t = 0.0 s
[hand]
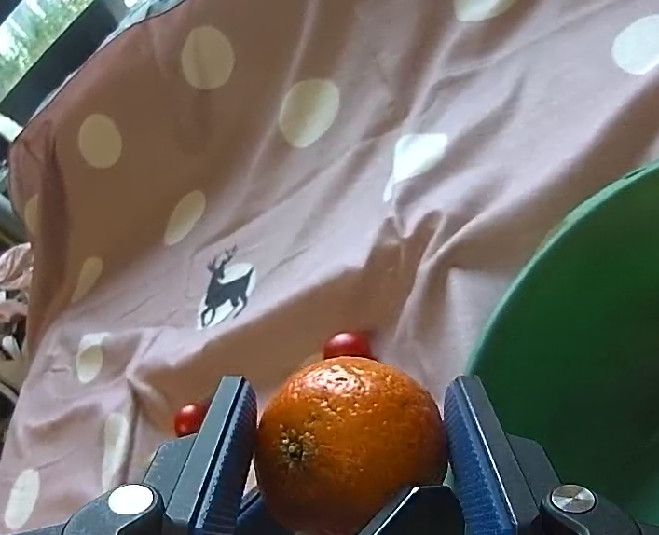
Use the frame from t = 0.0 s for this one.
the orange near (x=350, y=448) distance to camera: 10.6 cm
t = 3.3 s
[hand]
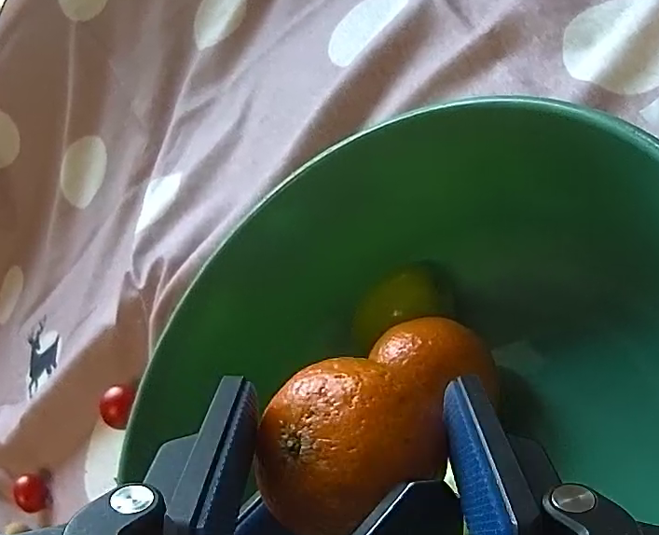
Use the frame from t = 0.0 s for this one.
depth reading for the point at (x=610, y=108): 29.6 cm
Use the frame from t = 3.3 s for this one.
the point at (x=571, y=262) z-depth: 17.8 cm
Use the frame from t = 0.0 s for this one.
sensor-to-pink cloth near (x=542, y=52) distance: 39.1 cm
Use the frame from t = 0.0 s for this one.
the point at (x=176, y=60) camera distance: 60.3 cm
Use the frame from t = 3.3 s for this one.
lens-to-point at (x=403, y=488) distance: 9.5 cm
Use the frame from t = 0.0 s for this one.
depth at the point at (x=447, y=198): 32.6 cm
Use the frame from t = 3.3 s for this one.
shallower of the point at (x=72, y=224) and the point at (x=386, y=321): the point at (x=386, y=321)
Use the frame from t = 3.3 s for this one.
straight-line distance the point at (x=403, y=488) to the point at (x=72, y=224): 50.1 cm
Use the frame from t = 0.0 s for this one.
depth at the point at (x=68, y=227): 72.8 cm
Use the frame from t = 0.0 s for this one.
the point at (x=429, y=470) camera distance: 10.9 cm
